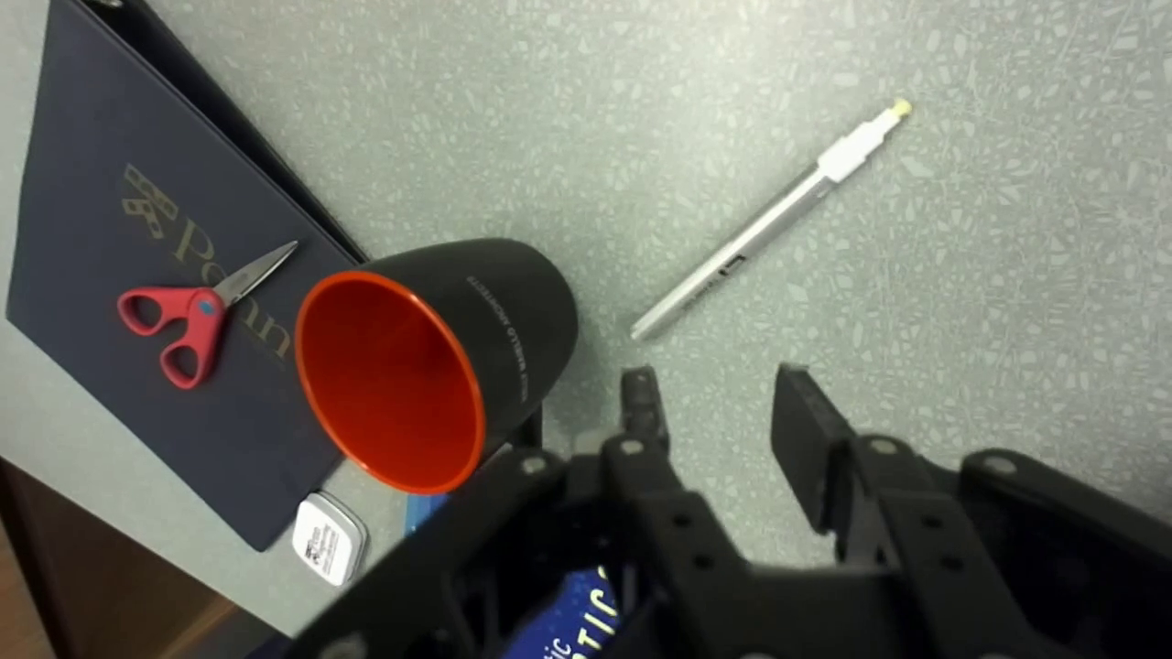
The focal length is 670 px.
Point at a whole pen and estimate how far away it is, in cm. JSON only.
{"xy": [844, 156], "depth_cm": 22.0}
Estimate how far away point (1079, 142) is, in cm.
19.0
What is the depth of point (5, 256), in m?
0.541
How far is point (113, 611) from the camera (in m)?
1.369
